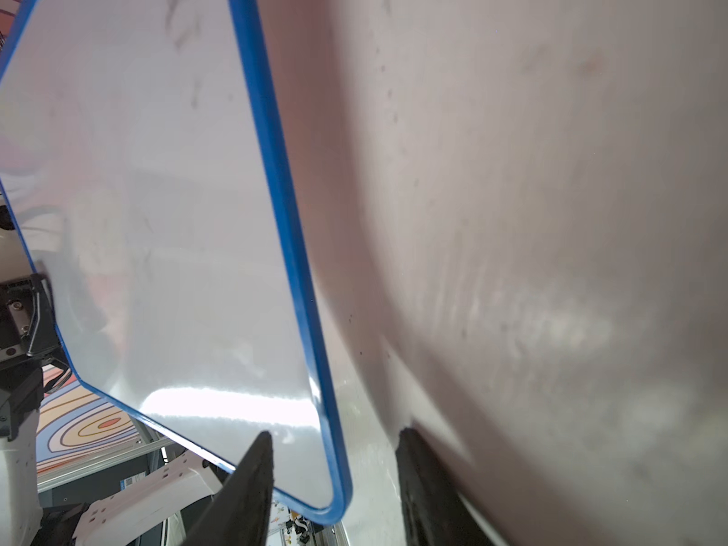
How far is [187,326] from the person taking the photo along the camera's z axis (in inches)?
4.80

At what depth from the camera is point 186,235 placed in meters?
0.099

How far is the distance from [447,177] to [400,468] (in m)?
0.081

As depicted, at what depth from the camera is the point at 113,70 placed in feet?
0.304

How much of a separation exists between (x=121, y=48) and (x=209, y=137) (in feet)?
0.154

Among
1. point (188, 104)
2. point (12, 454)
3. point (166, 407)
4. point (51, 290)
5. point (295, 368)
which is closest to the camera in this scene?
point (188, 104)

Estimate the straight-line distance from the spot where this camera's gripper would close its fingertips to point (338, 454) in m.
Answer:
0.011

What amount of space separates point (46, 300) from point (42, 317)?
0.046ft

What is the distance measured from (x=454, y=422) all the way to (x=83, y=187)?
0.182 metres

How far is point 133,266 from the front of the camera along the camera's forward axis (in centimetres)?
13.3

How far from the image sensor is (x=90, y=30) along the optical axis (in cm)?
9.3

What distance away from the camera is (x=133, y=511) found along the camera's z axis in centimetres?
38.2

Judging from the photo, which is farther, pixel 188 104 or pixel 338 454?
pixel 338 454

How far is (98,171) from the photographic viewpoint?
122mm

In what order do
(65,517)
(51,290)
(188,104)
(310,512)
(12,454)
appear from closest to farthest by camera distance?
(188,104) < (310,512) < (51,290) < (12,454) < (65,517)

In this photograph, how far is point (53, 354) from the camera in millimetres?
274

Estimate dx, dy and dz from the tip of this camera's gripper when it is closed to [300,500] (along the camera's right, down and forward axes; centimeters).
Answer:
(-1.9, 3.5, 2.7)

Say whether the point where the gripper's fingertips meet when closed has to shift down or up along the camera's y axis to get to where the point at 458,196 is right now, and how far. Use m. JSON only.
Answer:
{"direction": "up", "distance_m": 0.062}

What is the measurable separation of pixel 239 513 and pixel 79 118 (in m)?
0.148

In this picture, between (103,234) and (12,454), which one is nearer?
(103,234)

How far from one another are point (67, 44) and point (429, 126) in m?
0.141

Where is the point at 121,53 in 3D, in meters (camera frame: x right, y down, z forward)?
(-0.074, -0.063, 0.088)

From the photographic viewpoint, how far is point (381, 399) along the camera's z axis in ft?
0.364

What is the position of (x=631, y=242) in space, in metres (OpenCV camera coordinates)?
(0.028, -0.003, 0.035)

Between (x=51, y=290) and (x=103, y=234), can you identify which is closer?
(x=103, y=234)

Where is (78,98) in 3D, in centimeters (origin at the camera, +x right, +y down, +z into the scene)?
(-11.2, -6.4, 11.1)

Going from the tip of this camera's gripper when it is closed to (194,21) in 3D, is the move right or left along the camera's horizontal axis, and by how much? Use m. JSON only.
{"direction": "left", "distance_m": 0.031}
